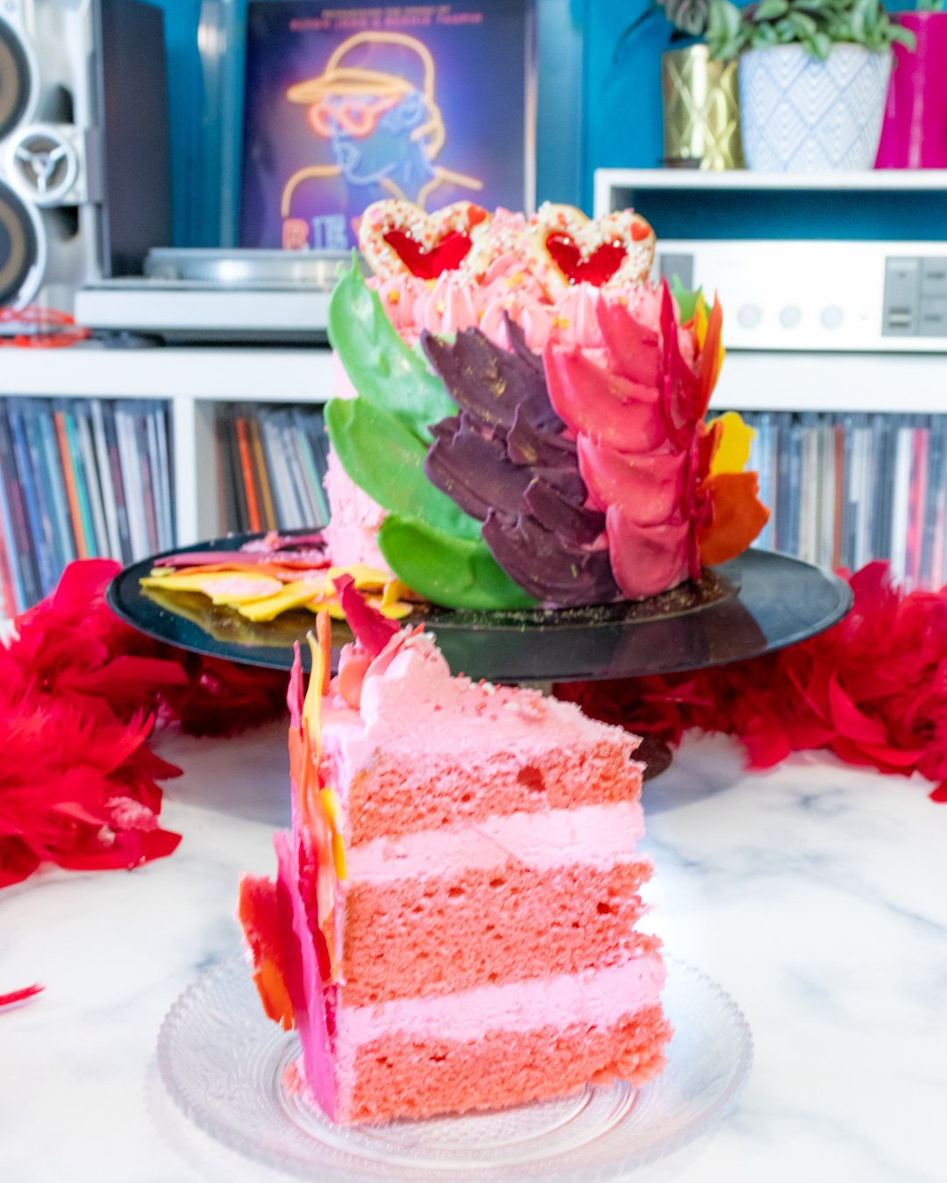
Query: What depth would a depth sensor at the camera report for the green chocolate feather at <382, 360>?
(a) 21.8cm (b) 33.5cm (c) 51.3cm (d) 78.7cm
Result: (d) 78.7cm
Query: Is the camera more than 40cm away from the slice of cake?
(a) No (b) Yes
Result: (b) Yes
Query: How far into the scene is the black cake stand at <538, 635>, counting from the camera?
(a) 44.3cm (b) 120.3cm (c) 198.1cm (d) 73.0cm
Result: (d) 73.0cm
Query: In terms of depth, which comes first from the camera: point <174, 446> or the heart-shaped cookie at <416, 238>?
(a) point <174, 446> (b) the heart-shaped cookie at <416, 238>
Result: (b) the heart-shaped cookie at <416, 238>
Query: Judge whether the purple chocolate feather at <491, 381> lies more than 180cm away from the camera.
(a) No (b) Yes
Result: (a) No
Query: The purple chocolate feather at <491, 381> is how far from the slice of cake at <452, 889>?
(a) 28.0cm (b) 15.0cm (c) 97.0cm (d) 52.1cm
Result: (a) 28.0cm
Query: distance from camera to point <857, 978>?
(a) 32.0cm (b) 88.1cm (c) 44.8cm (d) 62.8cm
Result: (d) 62.8cm
